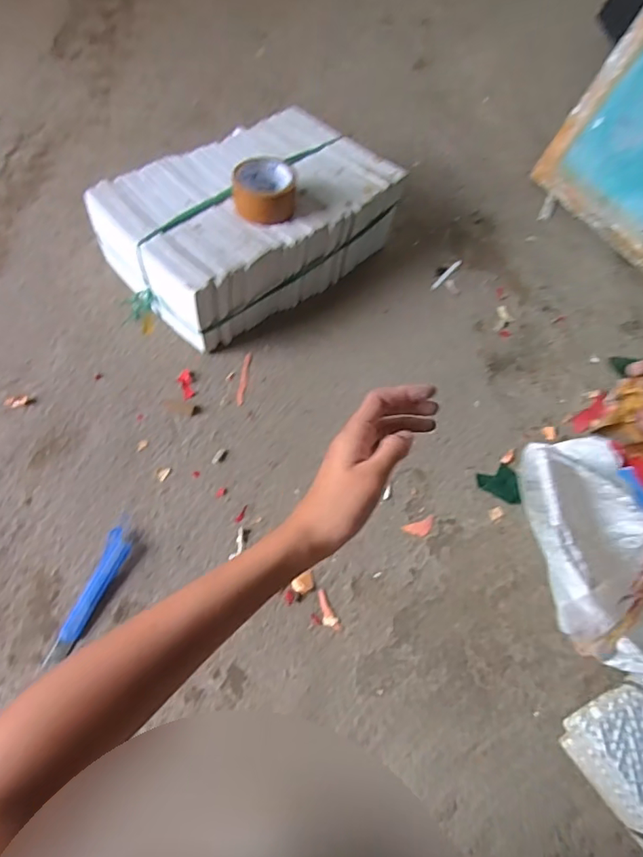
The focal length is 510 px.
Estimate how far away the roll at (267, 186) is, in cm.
76.2
